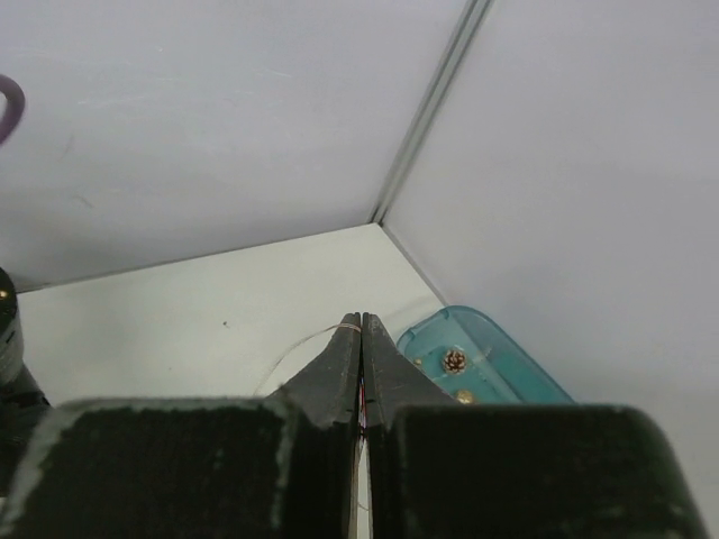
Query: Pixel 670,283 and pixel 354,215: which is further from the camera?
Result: pixel 354,215
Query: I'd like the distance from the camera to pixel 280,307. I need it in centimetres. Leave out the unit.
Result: 78.6
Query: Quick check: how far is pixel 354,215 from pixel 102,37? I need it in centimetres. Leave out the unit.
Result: 61.3
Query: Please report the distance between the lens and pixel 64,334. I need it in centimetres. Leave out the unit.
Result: 62.2
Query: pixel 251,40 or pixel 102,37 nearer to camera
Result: pixel 102,37
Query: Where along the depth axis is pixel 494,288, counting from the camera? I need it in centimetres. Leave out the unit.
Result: 84.5
